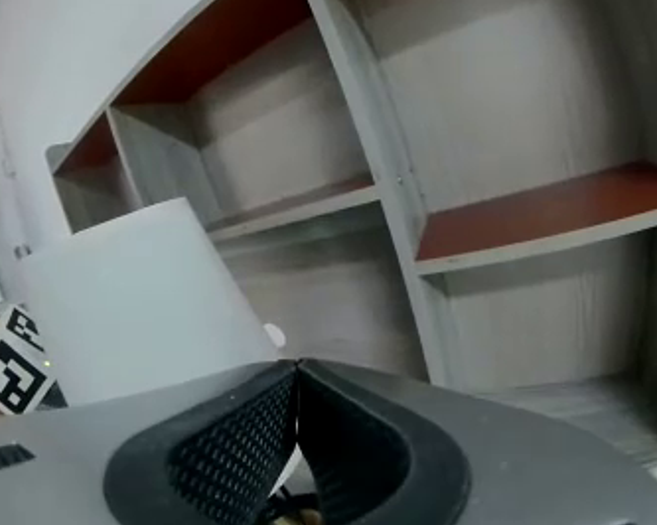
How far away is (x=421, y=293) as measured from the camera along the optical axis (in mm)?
246

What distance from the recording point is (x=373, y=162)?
0.215 metres

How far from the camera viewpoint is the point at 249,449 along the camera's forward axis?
0.087 m

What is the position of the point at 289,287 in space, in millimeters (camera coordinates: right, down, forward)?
(-62, 40, 477)

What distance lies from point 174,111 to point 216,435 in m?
0.473

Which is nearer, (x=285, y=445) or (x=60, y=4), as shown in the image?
(x=285, y=445)

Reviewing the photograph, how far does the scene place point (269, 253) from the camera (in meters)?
0.462

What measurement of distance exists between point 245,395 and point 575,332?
42.2cm

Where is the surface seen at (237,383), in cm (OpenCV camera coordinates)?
(-3.0, 4.1, 9.6)

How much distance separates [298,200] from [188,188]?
208 millimetres

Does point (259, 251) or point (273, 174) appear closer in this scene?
point (273, 174)

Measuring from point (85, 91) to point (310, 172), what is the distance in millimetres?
625

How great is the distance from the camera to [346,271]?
1.374ft

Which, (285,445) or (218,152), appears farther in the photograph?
(218,152)

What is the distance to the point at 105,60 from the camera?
0.436m

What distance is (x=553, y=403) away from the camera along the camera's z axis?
1.132ft

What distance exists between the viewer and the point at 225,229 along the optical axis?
297 mm

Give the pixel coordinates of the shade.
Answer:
[143, 299]
